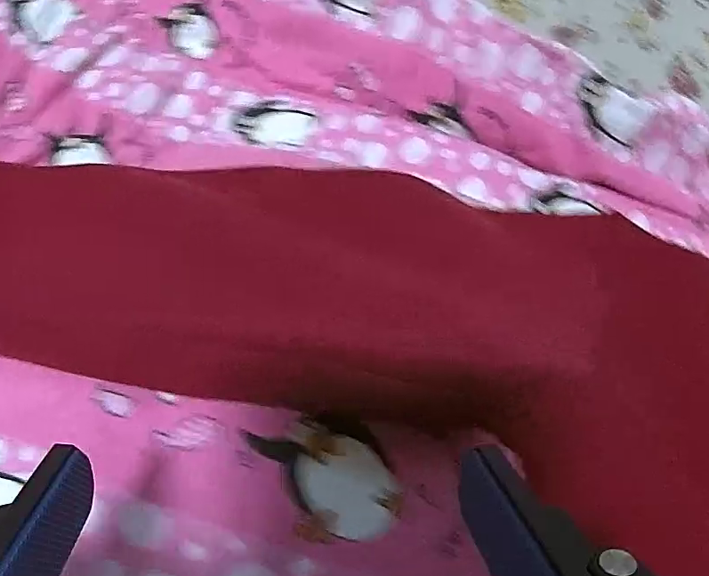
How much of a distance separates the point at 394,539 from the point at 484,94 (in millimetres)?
276

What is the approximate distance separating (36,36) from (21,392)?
0.25 m

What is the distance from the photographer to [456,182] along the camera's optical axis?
321mm

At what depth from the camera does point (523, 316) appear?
0.20 m

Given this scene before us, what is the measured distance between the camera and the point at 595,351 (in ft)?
0.66

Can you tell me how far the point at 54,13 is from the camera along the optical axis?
0.29 m

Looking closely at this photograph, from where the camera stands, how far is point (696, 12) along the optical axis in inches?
12.48

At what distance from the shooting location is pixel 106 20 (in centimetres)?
32.2

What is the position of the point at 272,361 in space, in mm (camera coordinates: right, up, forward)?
(-27, -24, 177)

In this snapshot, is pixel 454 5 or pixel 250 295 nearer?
pixel 250 295

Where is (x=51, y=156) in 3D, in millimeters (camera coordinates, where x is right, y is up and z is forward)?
(-168, 76, 268)

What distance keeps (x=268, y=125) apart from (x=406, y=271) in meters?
0.17

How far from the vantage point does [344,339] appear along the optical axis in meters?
0.18

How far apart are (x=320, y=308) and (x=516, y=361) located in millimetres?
71

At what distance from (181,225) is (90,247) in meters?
0.04

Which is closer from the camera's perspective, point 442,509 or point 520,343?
point 442,509

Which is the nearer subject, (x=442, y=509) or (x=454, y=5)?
(x=442, y=509)

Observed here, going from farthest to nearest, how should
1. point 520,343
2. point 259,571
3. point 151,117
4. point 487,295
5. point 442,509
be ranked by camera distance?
1. point 151,117
2. point 487,295
3. point 520,343
4. point 442,509
5. point 259,571

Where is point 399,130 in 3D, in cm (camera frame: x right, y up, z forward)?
(3.0, 10.0, 33.8)

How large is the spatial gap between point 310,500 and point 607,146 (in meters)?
0.28

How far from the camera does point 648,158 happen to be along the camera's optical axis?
0.32 meters

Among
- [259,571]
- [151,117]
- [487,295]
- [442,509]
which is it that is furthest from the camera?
[151,117]

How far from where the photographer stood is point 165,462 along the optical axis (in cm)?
15.0
